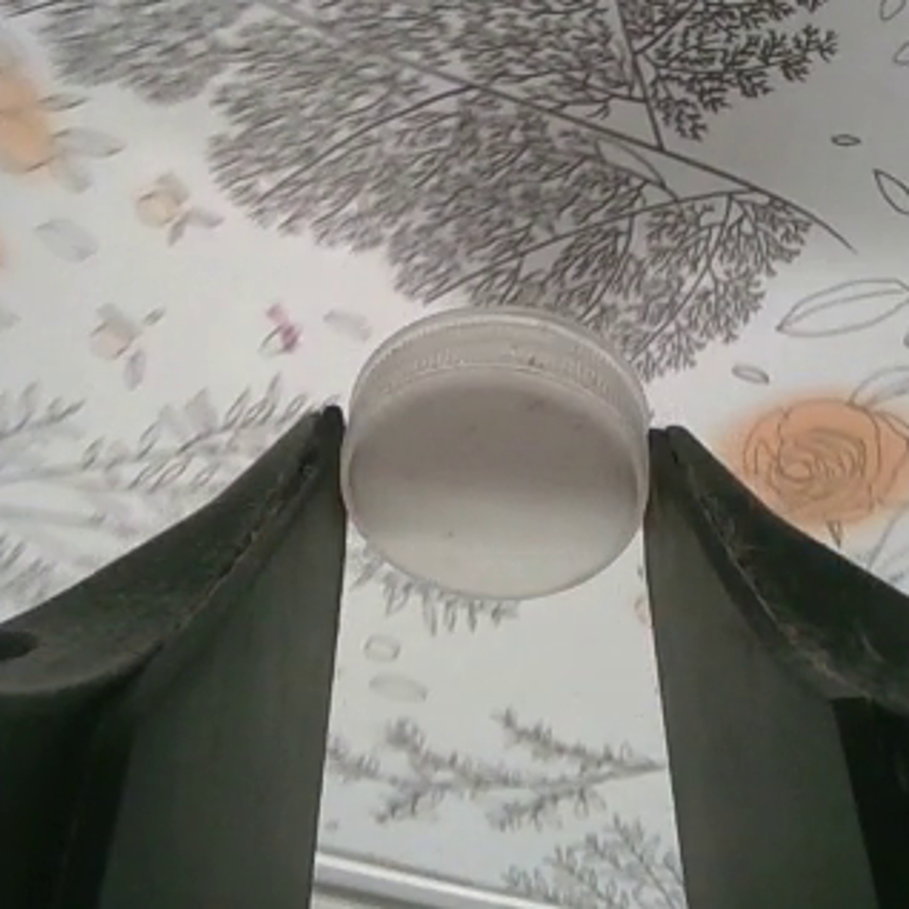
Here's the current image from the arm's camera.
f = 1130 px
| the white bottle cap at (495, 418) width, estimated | 3.7 centimeters. |
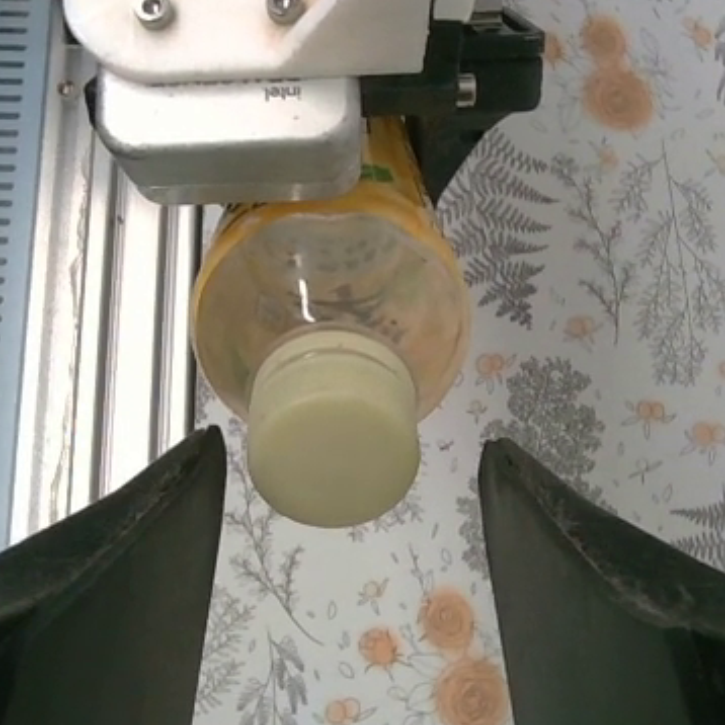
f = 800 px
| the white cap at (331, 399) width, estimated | 2.9 centimeters. |
